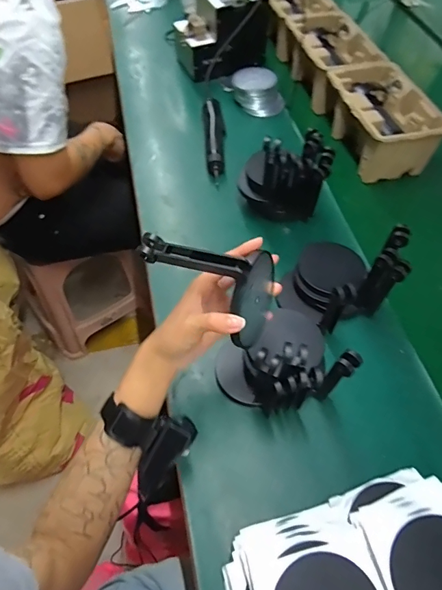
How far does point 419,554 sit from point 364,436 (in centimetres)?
14.8

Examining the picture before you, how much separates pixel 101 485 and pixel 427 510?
1.026 ft

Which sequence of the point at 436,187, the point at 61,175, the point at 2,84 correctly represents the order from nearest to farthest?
the point at 2,84, the point at 61,175, the point at 436,187

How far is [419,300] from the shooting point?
0.94 meters

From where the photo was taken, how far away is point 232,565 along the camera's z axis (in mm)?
406

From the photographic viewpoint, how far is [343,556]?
373 millimetres

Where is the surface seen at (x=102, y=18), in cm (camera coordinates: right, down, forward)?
(-31.2, -72.5, 108.7)

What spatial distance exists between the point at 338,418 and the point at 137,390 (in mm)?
262

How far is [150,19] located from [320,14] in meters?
0.46

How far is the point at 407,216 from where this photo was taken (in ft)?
3.44

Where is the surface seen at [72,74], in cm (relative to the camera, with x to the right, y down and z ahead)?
(-39.3, -58.3, 109.4)

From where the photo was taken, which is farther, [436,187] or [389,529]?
[436,187]

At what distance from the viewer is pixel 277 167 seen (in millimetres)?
620

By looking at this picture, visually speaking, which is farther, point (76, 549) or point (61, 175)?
point (61, 175)

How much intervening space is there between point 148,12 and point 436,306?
3.483ft

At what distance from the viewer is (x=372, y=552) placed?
0.38 meters

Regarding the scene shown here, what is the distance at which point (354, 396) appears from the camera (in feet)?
1.77

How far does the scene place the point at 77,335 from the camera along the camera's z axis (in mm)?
1290

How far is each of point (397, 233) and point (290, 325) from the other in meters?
0.18

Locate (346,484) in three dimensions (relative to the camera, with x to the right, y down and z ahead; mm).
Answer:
(137, 208, 453)

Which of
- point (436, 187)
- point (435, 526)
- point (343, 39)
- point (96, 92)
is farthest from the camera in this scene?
point (96, 92)

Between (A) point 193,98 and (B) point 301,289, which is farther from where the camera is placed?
(A) point 193,98

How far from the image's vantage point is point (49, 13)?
613 mm
